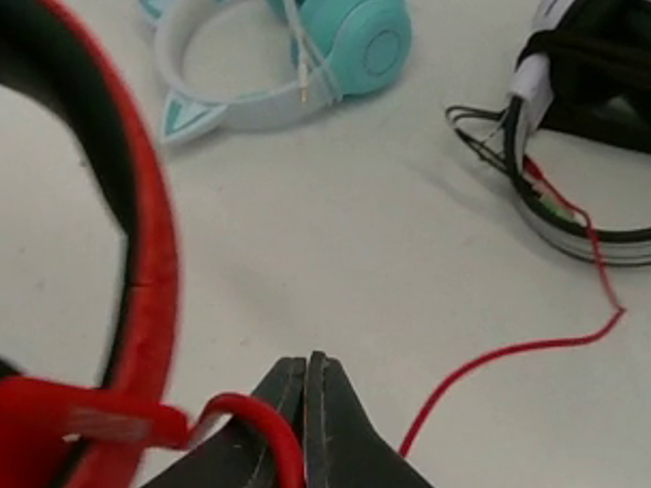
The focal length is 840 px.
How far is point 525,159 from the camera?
551 mm

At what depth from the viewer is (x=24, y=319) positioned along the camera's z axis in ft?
1.688

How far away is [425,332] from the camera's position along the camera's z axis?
1.576 feet

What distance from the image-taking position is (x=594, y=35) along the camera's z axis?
0.512 meters

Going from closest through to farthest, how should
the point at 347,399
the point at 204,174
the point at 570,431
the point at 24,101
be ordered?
1. the point at 347,399
2. the point at 570,431
3. the point at 204,174
4. the point at 24,101

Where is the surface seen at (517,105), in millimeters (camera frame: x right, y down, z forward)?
(121, -86, 529)

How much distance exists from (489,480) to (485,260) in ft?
0.465

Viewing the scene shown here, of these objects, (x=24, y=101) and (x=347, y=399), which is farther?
(x=24, y=101)

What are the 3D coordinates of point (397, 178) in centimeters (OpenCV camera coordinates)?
(4.8, -4.3, 55.7)

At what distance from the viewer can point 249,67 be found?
0.641m

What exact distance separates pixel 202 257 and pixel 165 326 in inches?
13.77

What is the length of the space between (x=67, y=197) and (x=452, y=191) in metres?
0.260

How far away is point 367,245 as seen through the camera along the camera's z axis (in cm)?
52.4

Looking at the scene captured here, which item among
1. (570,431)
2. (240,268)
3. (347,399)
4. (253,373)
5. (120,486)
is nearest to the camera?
(347,399)

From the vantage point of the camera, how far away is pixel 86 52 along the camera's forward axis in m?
0.198

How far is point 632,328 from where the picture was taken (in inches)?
18.43

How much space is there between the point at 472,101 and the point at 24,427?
0.488m

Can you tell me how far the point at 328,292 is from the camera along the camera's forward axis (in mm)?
506

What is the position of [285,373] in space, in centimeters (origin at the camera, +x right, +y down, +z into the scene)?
(-0.6, 2.1, 13.5)

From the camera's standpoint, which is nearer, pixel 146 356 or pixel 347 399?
pixel 347 399

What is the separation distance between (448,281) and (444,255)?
19 millimetres

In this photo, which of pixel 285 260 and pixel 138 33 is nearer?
pixel 285 260
